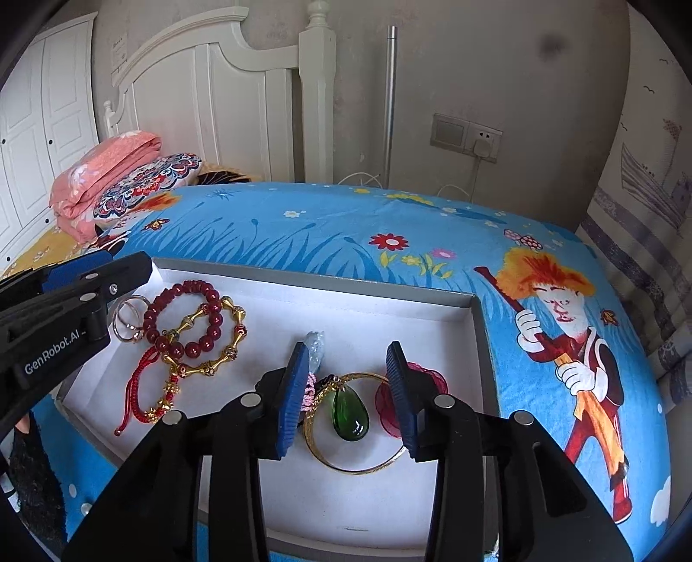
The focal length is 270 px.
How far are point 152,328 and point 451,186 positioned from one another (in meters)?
0.703

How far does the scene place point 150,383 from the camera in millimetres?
150

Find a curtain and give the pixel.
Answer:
(649, 216)

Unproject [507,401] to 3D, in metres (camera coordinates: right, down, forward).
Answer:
(0.113, 0.082, 0.152)

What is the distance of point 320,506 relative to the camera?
0.107 m

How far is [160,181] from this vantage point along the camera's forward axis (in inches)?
20.54

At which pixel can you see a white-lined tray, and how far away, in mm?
[346, 303], 200 mm

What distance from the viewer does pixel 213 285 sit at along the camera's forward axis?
211 millimetres

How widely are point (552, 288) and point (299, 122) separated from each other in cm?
72.5

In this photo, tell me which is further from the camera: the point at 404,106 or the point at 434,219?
the point at 404,106

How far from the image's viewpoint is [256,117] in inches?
25.97

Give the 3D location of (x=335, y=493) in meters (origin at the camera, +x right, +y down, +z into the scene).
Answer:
(-0.007, 0.113, 0.113)

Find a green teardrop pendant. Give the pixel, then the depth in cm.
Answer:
(349,415), 13.8 cm

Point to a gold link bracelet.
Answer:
[225,346]

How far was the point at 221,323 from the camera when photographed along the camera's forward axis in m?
0.186

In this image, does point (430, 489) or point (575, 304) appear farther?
point (575, 304)

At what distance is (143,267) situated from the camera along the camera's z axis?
12.1 centimetres

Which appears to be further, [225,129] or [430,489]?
[225,129]

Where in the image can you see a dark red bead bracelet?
(190, 298)

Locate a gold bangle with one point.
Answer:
(346, 463)

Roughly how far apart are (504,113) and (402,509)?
2.389ft

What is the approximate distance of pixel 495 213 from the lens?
1.169 ft

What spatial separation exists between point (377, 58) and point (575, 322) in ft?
2.257
